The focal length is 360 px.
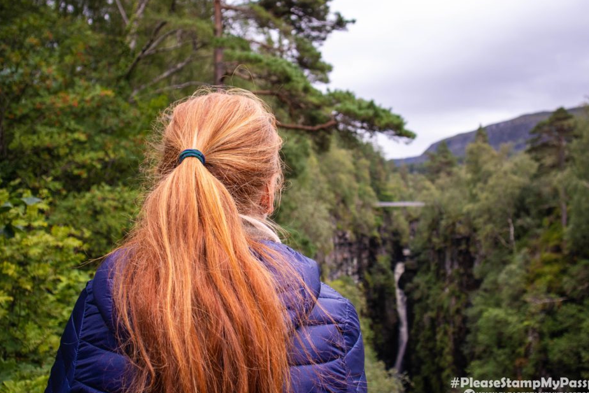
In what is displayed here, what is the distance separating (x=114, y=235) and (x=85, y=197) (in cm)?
61

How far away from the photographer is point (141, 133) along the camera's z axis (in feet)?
19.3

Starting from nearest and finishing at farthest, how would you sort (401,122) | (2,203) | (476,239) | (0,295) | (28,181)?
(0,295) → (2,203) → (28,181) → (401,122) → (476,239)

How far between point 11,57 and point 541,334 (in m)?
18.8

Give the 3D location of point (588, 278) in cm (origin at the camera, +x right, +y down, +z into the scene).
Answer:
(1156, 323, 1416)

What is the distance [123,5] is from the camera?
33.8ft

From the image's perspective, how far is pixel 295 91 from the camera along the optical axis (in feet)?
22.0

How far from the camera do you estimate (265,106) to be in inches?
69.8

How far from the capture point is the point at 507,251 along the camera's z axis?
23.1m

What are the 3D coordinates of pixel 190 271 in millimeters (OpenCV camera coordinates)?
(-280, 201, 989)

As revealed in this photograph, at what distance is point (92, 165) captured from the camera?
17.6 ft

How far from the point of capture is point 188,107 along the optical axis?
1.30m

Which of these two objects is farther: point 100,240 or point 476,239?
point 476,239

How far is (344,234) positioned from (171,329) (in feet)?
100

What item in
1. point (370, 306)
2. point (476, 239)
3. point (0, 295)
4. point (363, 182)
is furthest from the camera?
point (363, 182)

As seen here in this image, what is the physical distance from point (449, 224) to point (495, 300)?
38.8ft

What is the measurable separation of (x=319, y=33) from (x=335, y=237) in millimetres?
20965

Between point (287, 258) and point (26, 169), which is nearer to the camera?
point (287, 258)

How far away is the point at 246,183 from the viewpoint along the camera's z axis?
1.28 m

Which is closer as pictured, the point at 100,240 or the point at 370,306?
the point at 100,240

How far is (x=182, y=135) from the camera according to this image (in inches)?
48.7

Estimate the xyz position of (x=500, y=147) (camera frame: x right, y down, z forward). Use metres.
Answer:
(17.72, -4.23, 30.95)

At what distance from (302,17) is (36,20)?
4948mm
